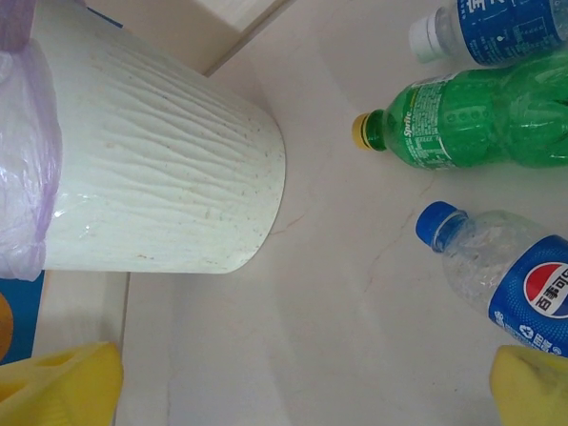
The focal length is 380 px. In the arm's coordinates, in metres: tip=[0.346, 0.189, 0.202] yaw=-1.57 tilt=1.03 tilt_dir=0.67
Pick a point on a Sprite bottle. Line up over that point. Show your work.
Sprite bottle: at (494, 110)
Spot straight below the gripper: (532, 345)
Gap right in the image ≈ 0.015 m, ignoring height (the point only appears left of the landing spot because of the viewpoint)
Gap up in the image ≈ 0.123 m
Image right, in the arm's axes = (cos(yaw), sin(yaw)) = (cos(-1.57), sin(-1.57)) = (0.001, -1.000)
Image up, in the arm's axes = (-sin(yaw), cos(yaw)) = (1.000, 0.001)
Move = gap right · image right + gap up · image up = 0.015 · (0.001, -1.000) + 0.123 · (1.000, 0.001) = (0.123, -0.015) m
Target = tip + move = (0.346, 0.189) + (0.123, -0.015) = (0.469, 0.174) m
Distance to move = √(0.123² + (-0.015)²) = 0.124 m
Already lined up (within 0.02 m)? 0.124 ≥ 0.02, so no
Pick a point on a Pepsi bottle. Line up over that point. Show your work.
Pepsi bottle: at (546, 292)
Spot straight below the gripper: (532, 345)
Gap right in the image ≈ 0.025 m
Gap up in the image ≈ 0.026 m
Image right, in the arm's axes = (cos(yaw), sin(yaw)) = (cos(-1.57), sin(-1.57)) = (0.001, -1.000)
Image up, in the arm's axes = (-sin(yaw), cos(yaw)) = (1.000, 0.001)
Move = gap right · image right + gap up · image up = 0.025 · (0.001, -1.000) + 0.026 · (1.000, 0.001) = (0.026, -0.025) m
Target = tip + move = (0.346, 0.189) + (0.026, -0.025) = (0.372, 0.164) m
Distance to move = √(0.026² + (-0.025)²) = 0.036 m
Already lined up (within 0.02 m)? 0.036 ≥ 0.02, so no
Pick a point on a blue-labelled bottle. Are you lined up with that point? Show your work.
Blue-labelled bottle: at (503, 24)
Spot straight below the gripper: (532, 345)
Gap right in the image ≈ 0.024 m, ignoring height (the point only appears left of the landing spot because of the viewpoint)
Gap up in the image ≈ 0.179 m
Image right, in the arm's axes = (cos(yaw), sin(yaw)) = (cos(-1.57), sin(-1.57)) = (0.001, -1.000)
Image up, in the arm's axes = (-sin(yaw), cos(yaw)) = (1.000, 0.001)
Move = gap right · image right + gap up · image up = 0.024 · (0.001, -1.000) + 0.179 · (1.000, 0.001) = (0.179, -0.024) m
Target = tip + move = (0.346, 0.189) + (0.179, -0.024) = (0.525, 0.165) m
Distance to move = √(0.179² + (-0.024)²) = 0.181 m
Lined up (within 0.02 m)? 0.181 ≥ 0.02, so no
